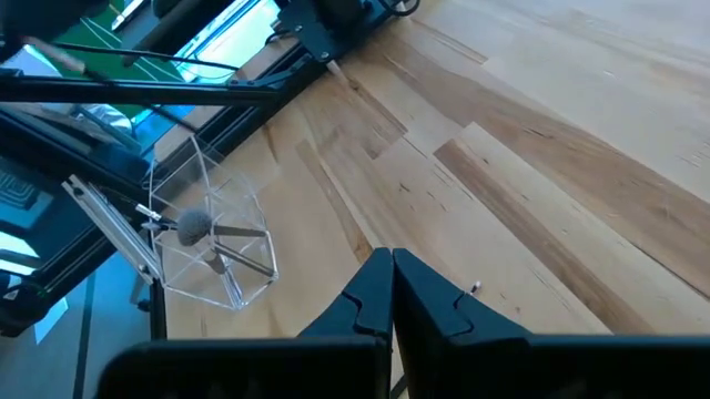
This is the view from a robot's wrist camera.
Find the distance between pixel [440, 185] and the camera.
about 11.4 inches

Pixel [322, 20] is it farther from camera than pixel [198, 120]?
no

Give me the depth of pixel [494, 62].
about 12.9 inches

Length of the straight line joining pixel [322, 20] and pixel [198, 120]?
about 9.4 inches

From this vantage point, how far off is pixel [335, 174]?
about 13.9 inches

